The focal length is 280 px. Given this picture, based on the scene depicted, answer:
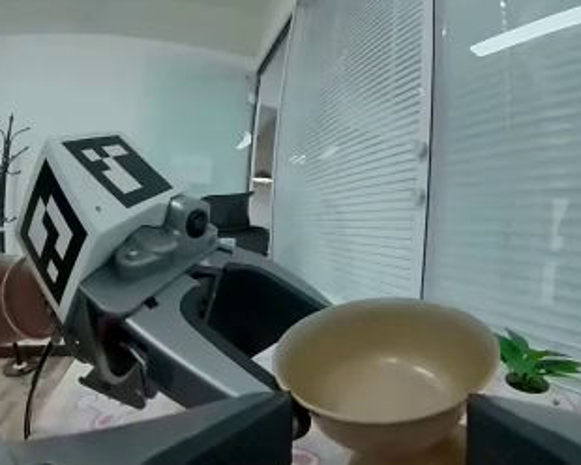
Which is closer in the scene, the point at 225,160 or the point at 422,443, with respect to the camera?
the point at 422,443

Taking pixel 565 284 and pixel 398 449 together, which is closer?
pixel 398 449

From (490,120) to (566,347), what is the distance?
0.399m

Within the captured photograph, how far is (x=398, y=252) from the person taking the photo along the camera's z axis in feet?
1.954

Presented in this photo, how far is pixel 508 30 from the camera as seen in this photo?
0.346 metres

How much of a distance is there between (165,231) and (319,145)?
940 millimetres

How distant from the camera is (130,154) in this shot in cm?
17.4

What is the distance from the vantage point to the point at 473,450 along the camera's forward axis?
6.3 cm

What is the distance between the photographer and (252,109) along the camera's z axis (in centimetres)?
237.6

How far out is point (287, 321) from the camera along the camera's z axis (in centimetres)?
20.4

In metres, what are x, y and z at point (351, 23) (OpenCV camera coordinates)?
(0.167, -0.744, 0.881)

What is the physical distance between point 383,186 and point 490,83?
33.6 cm

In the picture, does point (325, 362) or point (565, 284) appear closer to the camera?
point (325, 362)

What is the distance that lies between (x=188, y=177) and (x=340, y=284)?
5.764 ft

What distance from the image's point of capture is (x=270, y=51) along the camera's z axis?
80.38 inches

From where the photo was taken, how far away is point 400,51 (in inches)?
24.59

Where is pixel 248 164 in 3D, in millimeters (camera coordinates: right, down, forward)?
(-351, -552, 2370)
